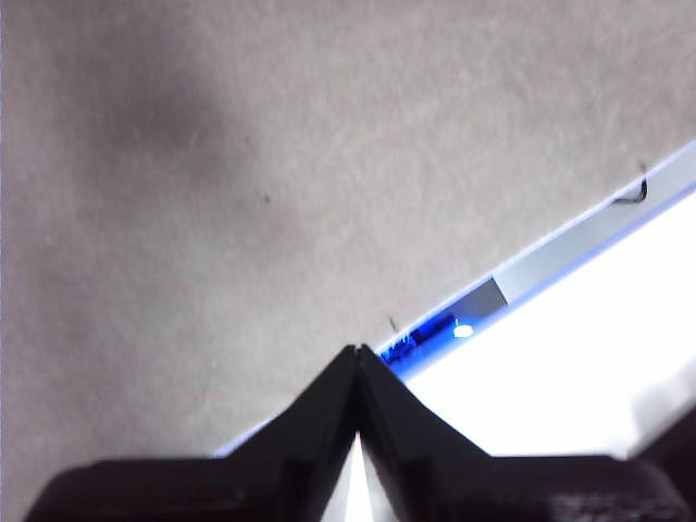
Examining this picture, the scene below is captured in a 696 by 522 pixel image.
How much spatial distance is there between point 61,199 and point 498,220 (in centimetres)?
26.2

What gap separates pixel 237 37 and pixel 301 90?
0.159 ft

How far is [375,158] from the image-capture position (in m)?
0.31

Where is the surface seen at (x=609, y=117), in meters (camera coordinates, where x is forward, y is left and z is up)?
(0.356, -0.182, 0.103)

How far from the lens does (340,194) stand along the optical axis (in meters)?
0.31

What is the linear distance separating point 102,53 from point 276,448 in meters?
0.28

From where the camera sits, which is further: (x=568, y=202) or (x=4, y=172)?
(x=568, y=202)

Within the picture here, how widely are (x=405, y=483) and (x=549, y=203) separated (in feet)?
1.00

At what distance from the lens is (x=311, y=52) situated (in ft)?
1.01

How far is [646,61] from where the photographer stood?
1.206 feet

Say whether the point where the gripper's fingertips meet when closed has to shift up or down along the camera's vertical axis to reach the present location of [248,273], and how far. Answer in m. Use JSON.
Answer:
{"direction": "up", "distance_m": 0.023}

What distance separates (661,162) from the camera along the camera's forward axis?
364 millimetres

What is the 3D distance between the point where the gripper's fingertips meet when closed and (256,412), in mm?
181

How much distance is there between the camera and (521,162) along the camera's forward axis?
337 millimetres

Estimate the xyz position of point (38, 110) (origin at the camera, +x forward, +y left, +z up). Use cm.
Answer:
(27.1, 17.4, 8.3)

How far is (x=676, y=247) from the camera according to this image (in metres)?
0.36

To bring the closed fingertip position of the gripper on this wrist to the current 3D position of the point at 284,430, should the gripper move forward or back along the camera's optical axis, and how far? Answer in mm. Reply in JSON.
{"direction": "back", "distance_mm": 36}

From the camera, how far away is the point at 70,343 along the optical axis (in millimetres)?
266

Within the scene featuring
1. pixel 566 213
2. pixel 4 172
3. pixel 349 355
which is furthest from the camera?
pixel 566 213

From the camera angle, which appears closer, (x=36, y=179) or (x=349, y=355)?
(x=349, y=355)

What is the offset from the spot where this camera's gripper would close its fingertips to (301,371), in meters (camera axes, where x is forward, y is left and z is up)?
(0.169, 0.033, -0.035)

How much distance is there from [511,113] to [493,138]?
2.3 cm

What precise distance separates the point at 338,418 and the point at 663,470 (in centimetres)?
31.4

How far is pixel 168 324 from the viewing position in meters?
0.28

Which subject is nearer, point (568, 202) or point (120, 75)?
point (120, 75)

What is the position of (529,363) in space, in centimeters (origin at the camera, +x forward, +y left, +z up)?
(32.6, -11.4, -6.7)

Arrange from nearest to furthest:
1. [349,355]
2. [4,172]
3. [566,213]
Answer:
[349,355]
[4,172]
[566,213]
